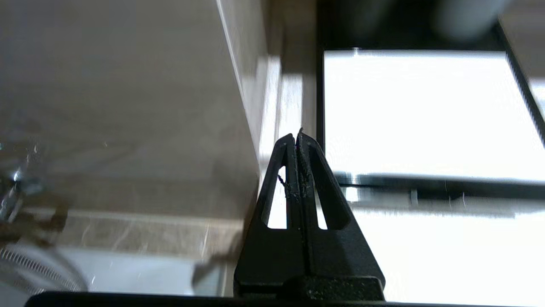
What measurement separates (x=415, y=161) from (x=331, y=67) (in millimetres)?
144

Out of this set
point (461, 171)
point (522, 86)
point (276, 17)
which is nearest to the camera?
point (461, 171)

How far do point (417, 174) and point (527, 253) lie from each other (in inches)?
5.73

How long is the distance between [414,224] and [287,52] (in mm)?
301

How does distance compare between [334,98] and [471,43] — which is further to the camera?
[471,43]

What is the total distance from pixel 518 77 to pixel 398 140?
0.621 feet

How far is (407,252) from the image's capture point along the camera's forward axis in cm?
27.8

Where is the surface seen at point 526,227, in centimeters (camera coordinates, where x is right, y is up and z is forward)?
(25.9, -6.8, 27.7)

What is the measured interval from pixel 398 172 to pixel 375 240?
83 mm

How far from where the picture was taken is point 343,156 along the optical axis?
0.26 meters

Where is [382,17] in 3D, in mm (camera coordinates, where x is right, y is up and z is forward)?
(141, 184, 352)

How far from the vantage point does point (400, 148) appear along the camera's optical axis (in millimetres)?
256

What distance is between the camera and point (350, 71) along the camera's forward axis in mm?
315

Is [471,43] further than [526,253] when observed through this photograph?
Yes

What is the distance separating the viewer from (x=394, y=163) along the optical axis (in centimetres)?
24.9

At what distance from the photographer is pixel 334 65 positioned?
0.32 metres

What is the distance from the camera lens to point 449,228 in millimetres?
284

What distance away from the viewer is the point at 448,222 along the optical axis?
11.31 inches

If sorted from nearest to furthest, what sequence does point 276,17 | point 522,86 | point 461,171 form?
point 461,171, point 522,86, point 276,17

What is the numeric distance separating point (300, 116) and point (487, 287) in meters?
0.27

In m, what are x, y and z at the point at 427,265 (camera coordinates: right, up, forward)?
(0.153, -0.105, 0.270)

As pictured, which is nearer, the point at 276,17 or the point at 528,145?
the point at 528,145

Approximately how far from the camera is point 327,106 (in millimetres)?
284
